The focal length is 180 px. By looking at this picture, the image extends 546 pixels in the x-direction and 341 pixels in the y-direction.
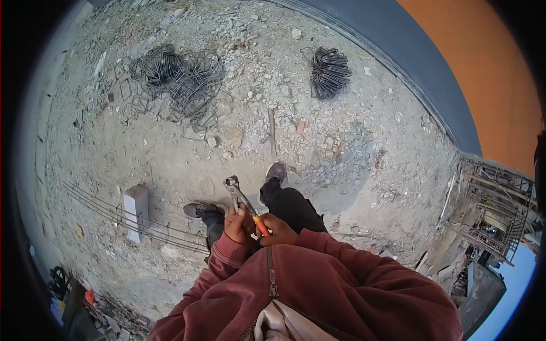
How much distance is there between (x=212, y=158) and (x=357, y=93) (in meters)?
1.07

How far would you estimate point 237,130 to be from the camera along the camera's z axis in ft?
3.30

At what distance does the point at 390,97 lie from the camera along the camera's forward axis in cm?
110.4

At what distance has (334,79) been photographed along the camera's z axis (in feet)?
2.82

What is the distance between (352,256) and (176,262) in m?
1.46

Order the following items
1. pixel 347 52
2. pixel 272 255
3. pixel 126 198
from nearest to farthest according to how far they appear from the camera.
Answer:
1. pixel 272 255
2. pixel 126 198
3. pixel 347 52

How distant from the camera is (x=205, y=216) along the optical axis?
911 mm

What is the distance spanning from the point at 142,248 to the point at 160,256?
0.585 feet

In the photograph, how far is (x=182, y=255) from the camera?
1.16m

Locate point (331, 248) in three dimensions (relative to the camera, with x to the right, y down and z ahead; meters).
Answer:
(0.104, 0.156, 0.336)

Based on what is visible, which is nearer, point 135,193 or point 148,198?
point 135,193

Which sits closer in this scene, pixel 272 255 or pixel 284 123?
pixel 272 255

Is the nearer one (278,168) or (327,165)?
(278,168)

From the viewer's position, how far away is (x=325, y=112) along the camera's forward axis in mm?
1048

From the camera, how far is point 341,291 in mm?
163

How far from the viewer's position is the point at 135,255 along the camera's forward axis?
3.436 feet

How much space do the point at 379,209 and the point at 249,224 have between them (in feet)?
4.90

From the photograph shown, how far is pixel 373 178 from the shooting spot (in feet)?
4.35

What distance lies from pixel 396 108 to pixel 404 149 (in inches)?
15.20

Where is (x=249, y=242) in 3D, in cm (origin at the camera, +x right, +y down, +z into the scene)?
(-7.5, 15.9, 38.5)

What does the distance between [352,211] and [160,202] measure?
151.3 cm

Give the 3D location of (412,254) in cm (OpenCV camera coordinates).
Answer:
(218.4, 134.1, 207.2)

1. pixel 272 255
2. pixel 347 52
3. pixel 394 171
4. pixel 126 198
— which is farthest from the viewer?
pixel 394 171
